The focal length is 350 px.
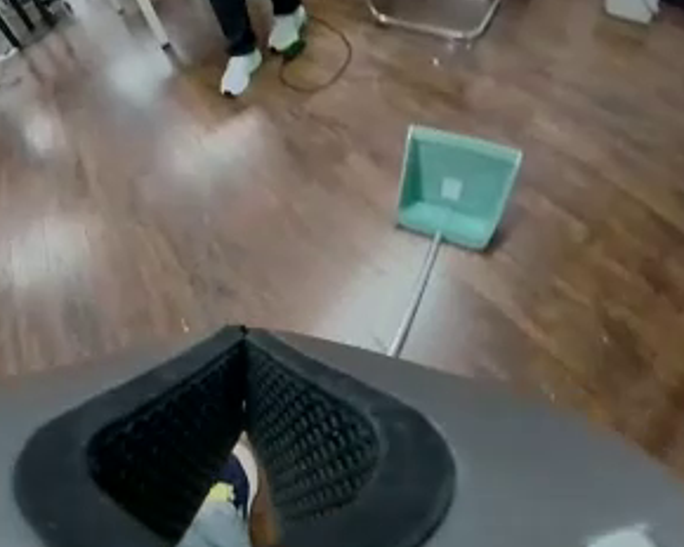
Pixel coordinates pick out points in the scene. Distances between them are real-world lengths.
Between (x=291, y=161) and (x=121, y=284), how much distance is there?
23.46 inches

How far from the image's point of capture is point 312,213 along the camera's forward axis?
0.91 m

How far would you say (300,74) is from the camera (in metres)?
1.17

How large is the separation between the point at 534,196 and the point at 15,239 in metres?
1.64

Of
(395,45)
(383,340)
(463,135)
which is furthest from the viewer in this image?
(395,45)

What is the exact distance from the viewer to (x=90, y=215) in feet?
3.19

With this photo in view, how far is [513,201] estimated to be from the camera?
87.4cm

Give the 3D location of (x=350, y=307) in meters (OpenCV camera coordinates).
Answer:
(0.018, 0.074, 0.807)

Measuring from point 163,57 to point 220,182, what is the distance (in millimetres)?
992

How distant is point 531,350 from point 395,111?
74.0 centimetres

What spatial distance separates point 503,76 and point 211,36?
4.428 ft

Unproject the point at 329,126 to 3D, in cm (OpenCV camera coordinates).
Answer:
(-2.7, -44.7, 103.8)

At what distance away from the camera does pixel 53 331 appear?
0.81m

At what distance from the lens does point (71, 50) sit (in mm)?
1604

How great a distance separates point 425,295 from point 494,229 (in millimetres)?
203

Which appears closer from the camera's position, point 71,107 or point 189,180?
point 189,180

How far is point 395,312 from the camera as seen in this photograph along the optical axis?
0.80 m

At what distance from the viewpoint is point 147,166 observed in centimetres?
104.4

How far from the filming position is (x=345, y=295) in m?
0.82

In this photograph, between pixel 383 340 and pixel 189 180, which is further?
pixel 189 180

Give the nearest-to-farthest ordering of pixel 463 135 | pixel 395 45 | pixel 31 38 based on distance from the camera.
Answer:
pixel 463 135 < pixel 395 45 < pixel 31 38

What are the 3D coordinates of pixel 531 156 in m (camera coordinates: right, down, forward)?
(0.527, -0.281, 0.920)

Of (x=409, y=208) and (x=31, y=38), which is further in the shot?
(x=31, y=38)
